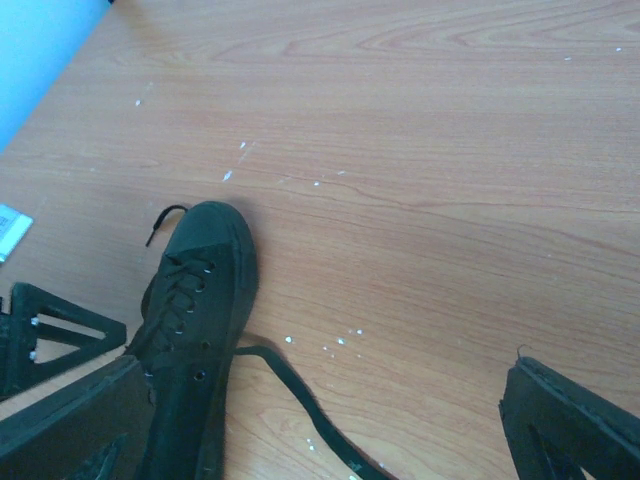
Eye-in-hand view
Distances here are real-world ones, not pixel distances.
Kindly provide the distance between pixel (x=55, y=82) and pixel (x=404, y=460).

Approximately 726 mm.

Kindly provide the distance between pixel (x=410, y=283) and pixel (x=97, y=282).

Approximately 310 mm.

Kindly provide the distance between pixel (x=60, y=285) and pixel (x=487, y=282).

Approximately 414 mm.

Would you say pixel (x=404, y=460) lies more than 600 mm from where the camera is?

nope

